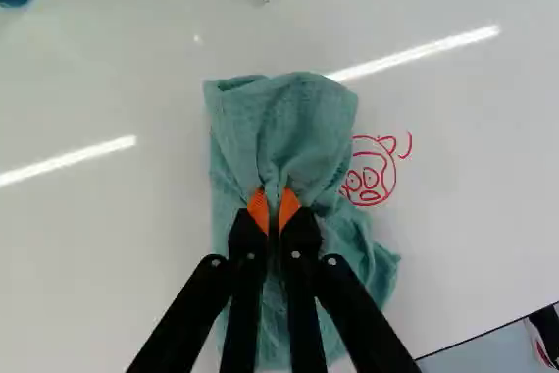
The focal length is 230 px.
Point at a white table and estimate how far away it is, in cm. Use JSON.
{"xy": [479, 212], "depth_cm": 20.4}
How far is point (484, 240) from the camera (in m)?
0.20
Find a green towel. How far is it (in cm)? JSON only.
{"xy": [282, 123], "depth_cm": 15.8}
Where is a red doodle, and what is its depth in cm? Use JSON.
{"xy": [371, 181], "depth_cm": 21.3}
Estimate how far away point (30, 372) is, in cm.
20.1
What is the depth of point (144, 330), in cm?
20.3
